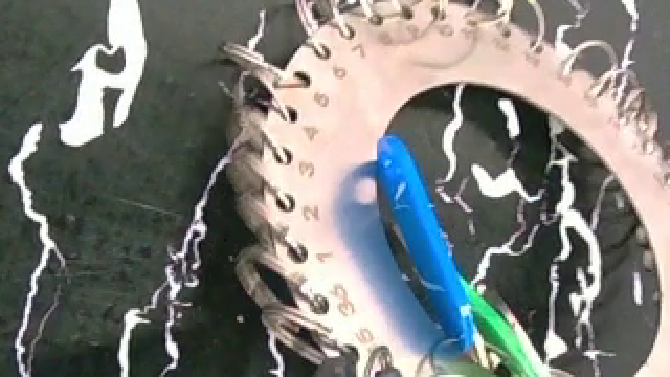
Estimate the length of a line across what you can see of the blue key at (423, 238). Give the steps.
Physical span ≈ 5.1 cm
Edges: (384, 137), (467, 349)
Span in pixels = √((467 - 384)² + (349 - 137)²) = 228 px
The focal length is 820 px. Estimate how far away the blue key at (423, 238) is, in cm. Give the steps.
Depth = focal length × physical span / span in pixels = 820 × 5.1 / 228 = 18.3 cm
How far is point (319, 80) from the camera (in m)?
0.19
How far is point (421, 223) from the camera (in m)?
0.18
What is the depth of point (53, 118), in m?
0.17
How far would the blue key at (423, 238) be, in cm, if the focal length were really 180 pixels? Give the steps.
Depth = focal length × physical span / span in pixels = 180 × 5.1 / 228 = 4.0 cm
